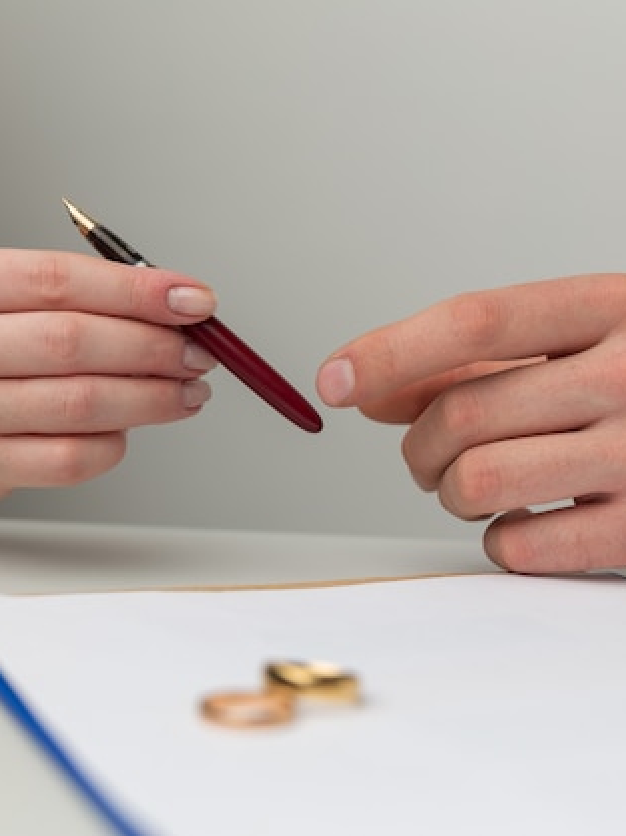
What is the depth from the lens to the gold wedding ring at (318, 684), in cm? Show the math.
Edges: (263, 672), (360, 686)
Physical size across the line of sight ≈ 3.6 cm
Size in pixels = sqrt((360 - 263)^2 + (686 - 672)^2) = 98 px
Focal length ≈ 1280 px
Depth = focal length * physical size / size in pixels = 1280 * 3.6 / 98 = 47.0 cm
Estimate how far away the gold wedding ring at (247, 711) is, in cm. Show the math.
Edges: (200, 709), (294, 709)
Physical size across the line of sight ≈ 3.2 cm
Size in pixels = 294 - 200 = 94 px
Depth = focal length * physical size / size in pixels = 1280 * 3.2 / 94 = 43.6 cm
